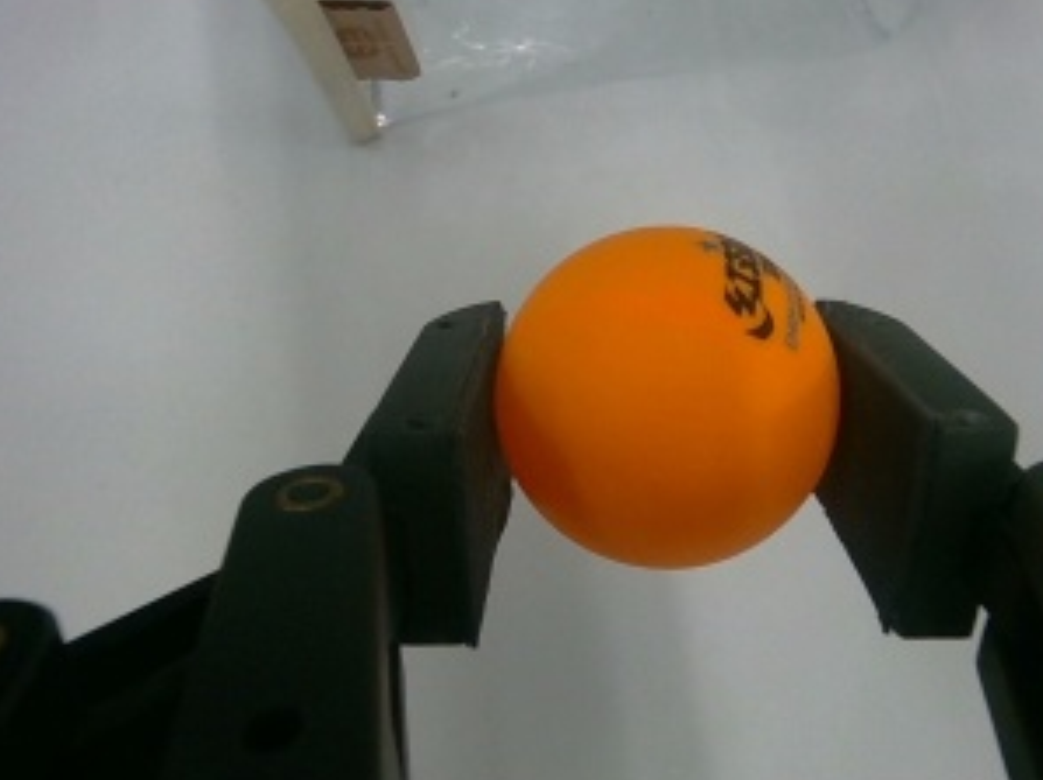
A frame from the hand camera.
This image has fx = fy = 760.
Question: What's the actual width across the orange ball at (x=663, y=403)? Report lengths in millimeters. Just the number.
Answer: 41

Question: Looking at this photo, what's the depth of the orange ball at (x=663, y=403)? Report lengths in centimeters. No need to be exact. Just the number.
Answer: 8

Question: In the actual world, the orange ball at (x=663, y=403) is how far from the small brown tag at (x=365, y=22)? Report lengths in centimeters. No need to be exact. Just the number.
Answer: 15

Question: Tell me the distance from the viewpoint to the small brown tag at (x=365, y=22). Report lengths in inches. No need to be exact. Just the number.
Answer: 7

